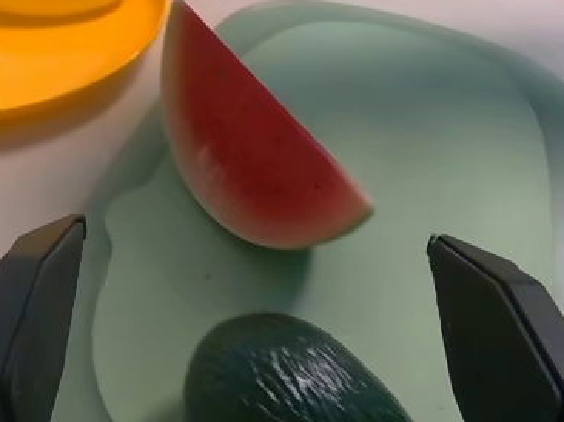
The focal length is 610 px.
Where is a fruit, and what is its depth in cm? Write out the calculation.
Pixel: (287, 413)
Opposite edges: (185, 405), (405, 413)
Size in the image = √((405 - 185)² + (413 - 405)²) = 220 px
True size ≈ 6.1 cm
Distance = focal length × true size / size in the image = 610 × 6.1 / 220 = 16.9 cm
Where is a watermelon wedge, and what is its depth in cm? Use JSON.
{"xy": [256, 170], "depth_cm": 22.1}
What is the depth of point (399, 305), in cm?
24.4
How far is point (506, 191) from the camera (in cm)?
28.3
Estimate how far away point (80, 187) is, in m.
0.287
